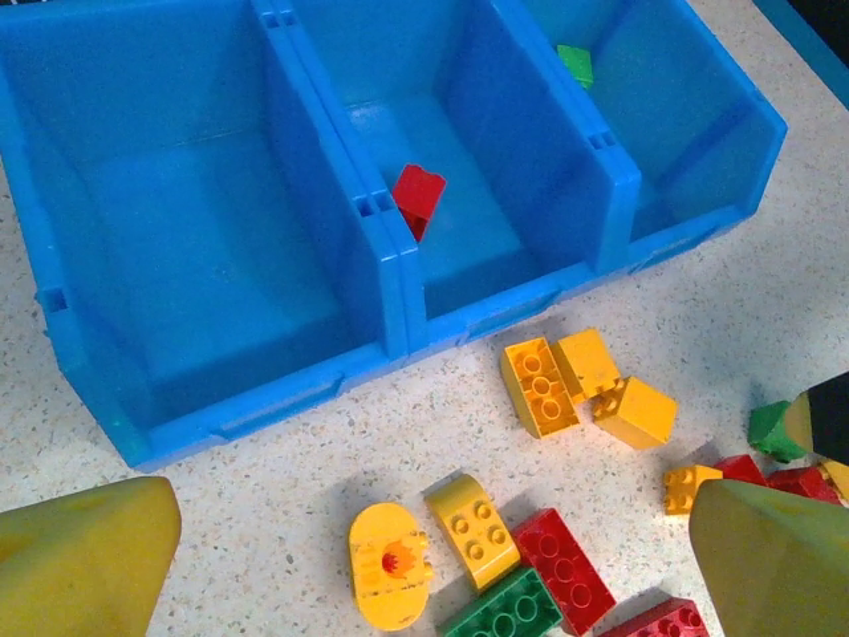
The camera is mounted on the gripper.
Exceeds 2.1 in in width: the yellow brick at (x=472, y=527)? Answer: No.
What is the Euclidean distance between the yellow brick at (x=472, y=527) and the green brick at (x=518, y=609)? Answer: Roughly 2.1 in.
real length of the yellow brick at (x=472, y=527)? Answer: Roughly 2.3 in.
